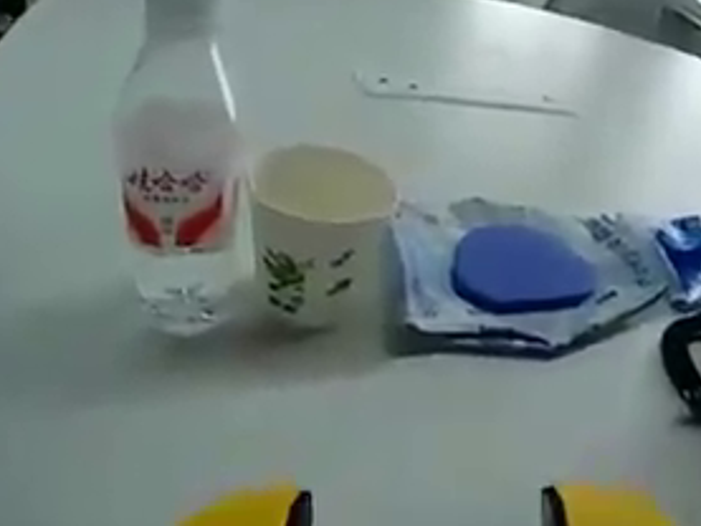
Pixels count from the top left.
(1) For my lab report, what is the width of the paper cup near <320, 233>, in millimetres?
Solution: about 62 millimeters
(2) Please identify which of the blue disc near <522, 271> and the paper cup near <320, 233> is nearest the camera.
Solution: the paper cup
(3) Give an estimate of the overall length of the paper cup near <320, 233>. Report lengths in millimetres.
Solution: about 94 millimeters
